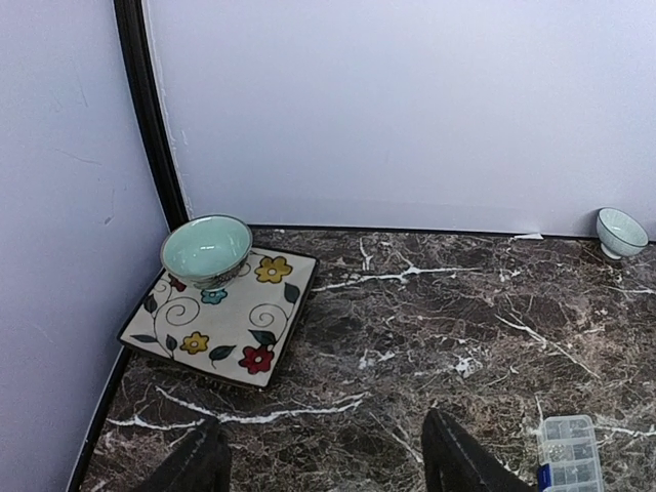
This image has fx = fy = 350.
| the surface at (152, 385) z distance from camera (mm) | 350 |
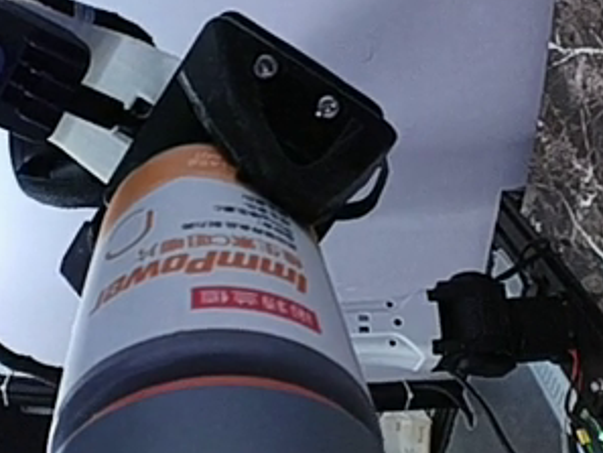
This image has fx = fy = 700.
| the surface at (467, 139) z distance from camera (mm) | 779 |
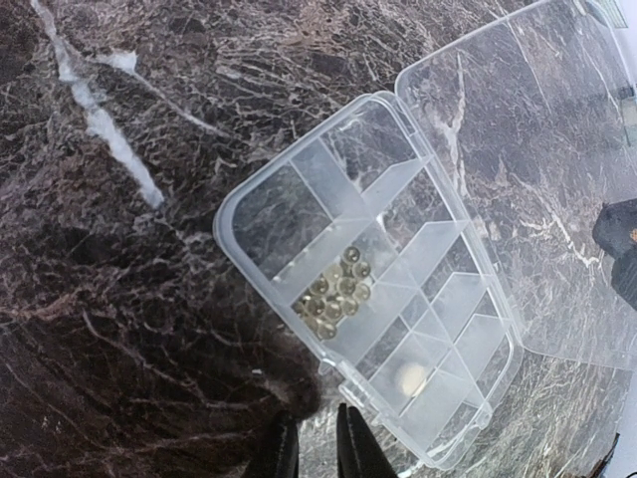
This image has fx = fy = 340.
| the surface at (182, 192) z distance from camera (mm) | 83 |
